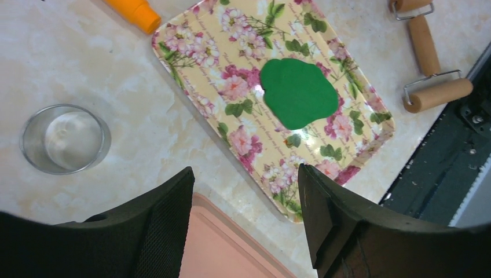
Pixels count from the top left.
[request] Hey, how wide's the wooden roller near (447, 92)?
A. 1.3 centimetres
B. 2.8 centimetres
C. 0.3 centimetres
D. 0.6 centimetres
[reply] B. 2.8 centimetres
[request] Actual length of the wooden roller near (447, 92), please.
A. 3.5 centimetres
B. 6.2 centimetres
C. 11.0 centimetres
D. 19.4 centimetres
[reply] C. 11.0 centimetres
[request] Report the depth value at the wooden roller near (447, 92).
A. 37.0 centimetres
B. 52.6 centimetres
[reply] A. 37.0 centimetres
